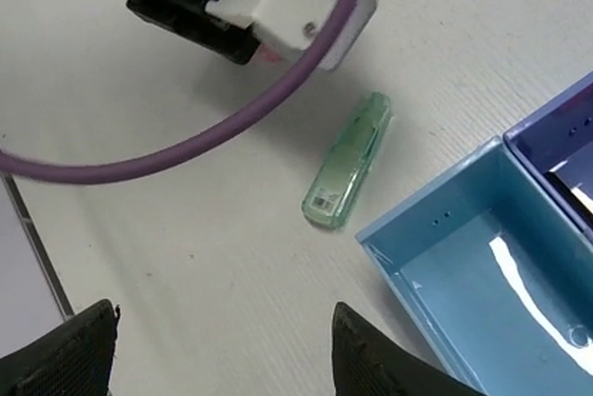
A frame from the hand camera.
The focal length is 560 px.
(1) Is the pale green translucent stubby marker positioned less than 46 cm from the arm's fingertips?
Solution: yep
